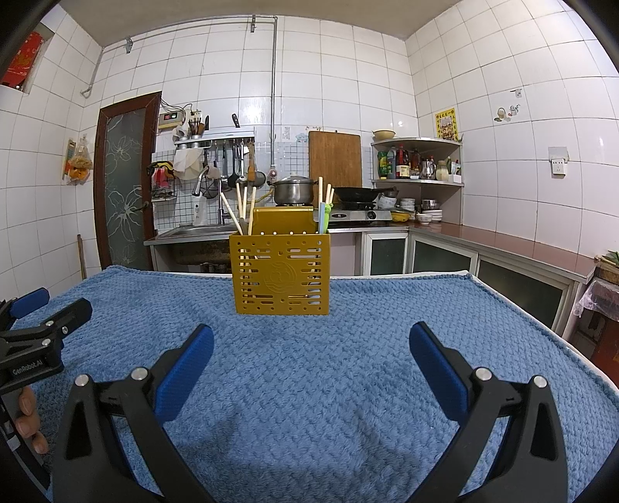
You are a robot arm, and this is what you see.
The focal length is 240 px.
What's the distance from my viewpoint to the spot at (293, 69)?
Answer: It's about 5 feet away.
Work out how far the spot at (362, 123) is from the camera's viewpoint.
Answer: 6 feet.
Along the viewing direction, how far away is the spot at (140, 212)?
Answer: Roughly 5 feet from the viewpoint.
how much behind the spot at (253, 284) is the spot at (188, 91)
Answer: Roughly 3 feet.
What's the distance from my viewpoint to the spot at (417, 135)?
Answer: 6 feet.
Find the distance between the spot at (362, 123) and the spot at (498, 291).
Answer: Best guess: 5 feet.
